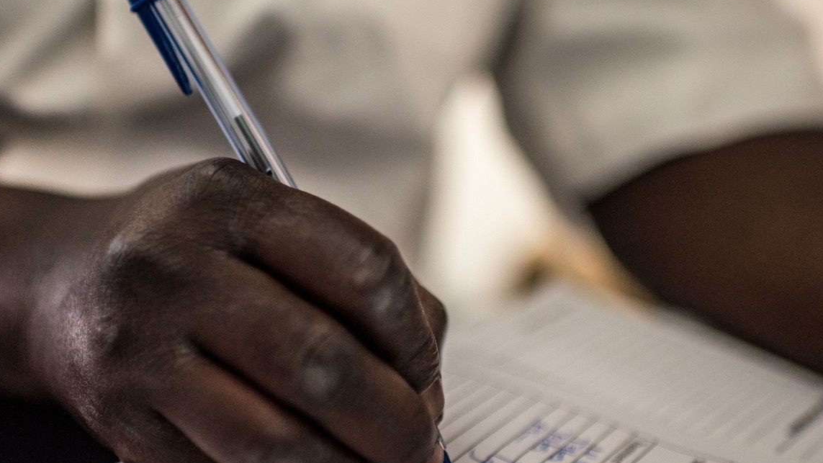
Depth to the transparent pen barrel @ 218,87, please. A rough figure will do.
Around 20 centimetres.
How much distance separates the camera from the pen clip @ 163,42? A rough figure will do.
Roughly 21 centimetres from the viewpoint.
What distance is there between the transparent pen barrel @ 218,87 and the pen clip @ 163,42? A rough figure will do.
It's about 2 centimetres.
